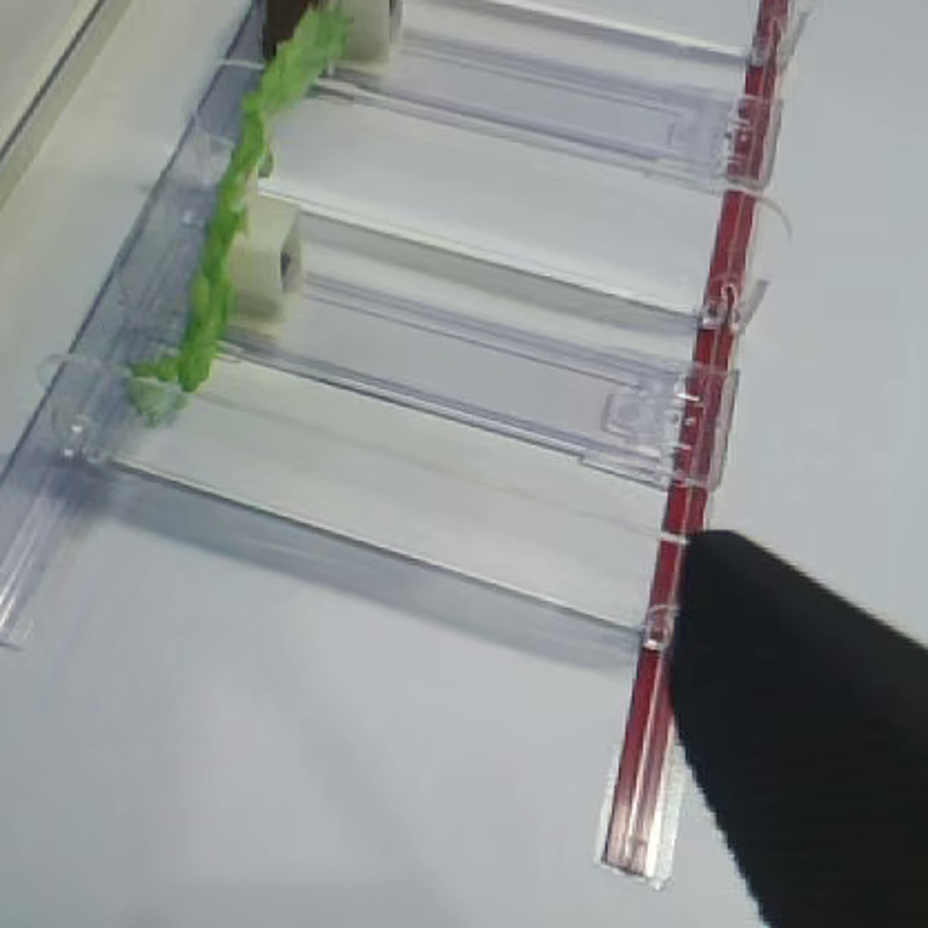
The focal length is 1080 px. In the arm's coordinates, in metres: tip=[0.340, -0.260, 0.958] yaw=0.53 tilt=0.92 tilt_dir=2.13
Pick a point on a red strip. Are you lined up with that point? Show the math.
Red strip: at (637, 806)
Going straight down, the gripper lands at: (338, 814)
Gap right in the image ≈ 0.071 m
Gap up in the image ≈ 0.002 m
Image right, in the arm's axes = (cos(yaw), sin(yaw)) = (cos(0.53), sin(0.53)) = (0.863, 0.506)
Image up, in the arm's axes = (-sin(yaw), cos(yaw)) = (-0.506, 0.863)
Move = gap right × image right + gap up × image up = 0.071 × (0.863, 0.506) + 0.002 × (-0.506, 0.863) = (0.060, 0.038) m
Target = tip + move = (0.340, -0.260) + (0.060, 0.038) = (0.400, -0.222) m
Length of the move = √(0.060² + 0.038²) = 0.071 m
Lined up (within 0.02 m)? 0.071 ≥ 0.02, so no
